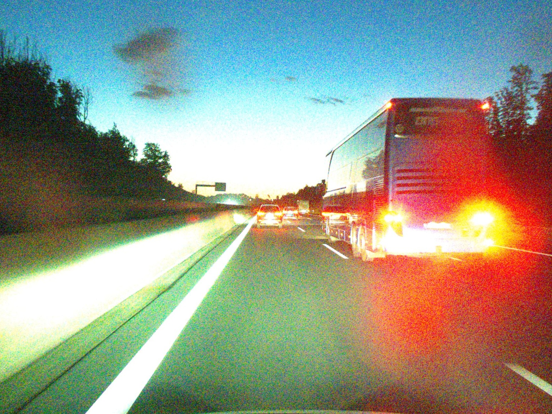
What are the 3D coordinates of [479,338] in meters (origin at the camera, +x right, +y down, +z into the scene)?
(2.37, 1.47, 6.50)

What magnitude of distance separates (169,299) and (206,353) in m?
3.05

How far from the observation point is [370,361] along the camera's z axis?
5.45 m

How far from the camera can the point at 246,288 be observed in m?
10.1

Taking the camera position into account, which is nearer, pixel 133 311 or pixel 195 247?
pixel 133 311

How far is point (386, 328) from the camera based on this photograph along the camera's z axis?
6969 mm

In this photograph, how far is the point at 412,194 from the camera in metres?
11.9

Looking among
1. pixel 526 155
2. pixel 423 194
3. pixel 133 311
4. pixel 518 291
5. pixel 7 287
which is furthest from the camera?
pixel 526 155

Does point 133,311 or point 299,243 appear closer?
point 133,311

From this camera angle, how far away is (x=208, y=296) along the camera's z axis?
9332 mm

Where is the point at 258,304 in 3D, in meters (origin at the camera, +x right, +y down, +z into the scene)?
(-0.27, 1.43, 8.55)

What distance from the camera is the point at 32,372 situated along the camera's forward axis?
5.13 metres

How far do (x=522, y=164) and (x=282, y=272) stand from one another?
74.2 metres

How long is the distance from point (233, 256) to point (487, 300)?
8.84 metres

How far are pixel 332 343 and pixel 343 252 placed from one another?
12.4 meters

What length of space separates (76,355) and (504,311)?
605 cm

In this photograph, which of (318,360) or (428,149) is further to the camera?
(428,149)

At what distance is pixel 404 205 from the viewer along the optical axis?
39.0 ft

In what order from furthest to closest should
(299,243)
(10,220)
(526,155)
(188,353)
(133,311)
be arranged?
(526,155) → (299,243) → (10,220) → (133,311) → (188,353)

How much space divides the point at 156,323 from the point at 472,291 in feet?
19.9

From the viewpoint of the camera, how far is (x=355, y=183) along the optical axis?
17.8 meters

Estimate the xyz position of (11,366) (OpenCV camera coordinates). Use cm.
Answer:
(-234, 134, 494)

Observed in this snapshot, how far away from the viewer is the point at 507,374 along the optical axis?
5184 millimetres
